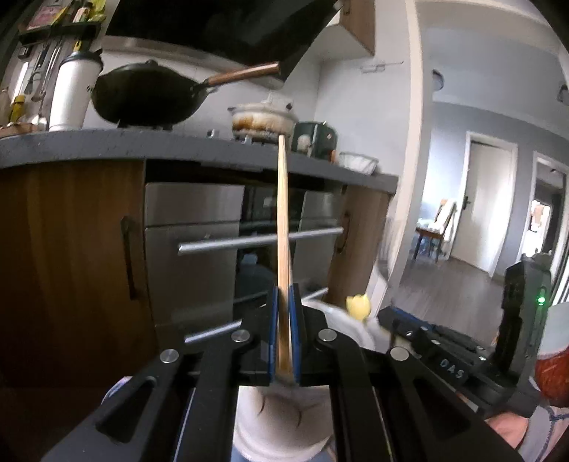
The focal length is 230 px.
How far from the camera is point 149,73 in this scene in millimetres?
346

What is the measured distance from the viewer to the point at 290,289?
0.381ft

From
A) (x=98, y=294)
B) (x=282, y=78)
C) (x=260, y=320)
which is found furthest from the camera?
(x=282, y=78)

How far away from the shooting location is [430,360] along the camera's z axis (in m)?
0.11

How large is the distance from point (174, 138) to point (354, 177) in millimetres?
556

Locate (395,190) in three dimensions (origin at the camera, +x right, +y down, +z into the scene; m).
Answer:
(0.527, -0.198, 0.987)

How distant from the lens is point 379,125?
3.345 ft

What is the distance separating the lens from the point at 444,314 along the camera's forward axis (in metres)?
1.36

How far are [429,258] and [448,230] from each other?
1.659ft

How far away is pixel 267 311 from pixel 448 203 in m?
3.26

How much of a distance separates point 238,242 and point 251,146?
0.19 meters

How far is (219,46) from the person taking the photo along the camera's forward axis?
69.3cm

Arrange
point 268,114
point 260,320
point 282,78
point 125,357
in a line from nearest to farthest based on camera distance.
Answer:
point 260,320 → point 125,357 → point 268,114 → point 282,78

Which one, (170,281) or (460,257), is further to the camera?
(460,257)

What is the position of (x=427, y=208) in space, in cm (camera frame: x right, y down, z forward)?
(218.3, -36.3, 300.1)

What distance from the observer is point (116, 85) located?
32.5 cm

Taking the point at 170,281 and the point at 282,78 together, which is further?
the point at 282,78

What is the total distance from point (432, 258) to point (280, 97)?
9.568 feet

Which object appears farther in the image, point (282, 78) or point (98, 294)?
point (282, 78)

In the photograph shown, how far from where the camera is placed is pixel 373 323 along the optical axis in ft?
0.68

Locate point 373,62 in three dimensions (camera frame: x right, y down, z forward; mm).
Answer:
(504, -962, 960)

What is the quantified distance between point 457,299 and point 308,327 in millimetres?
2322

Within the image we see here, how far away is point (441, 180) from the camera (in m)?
2.79
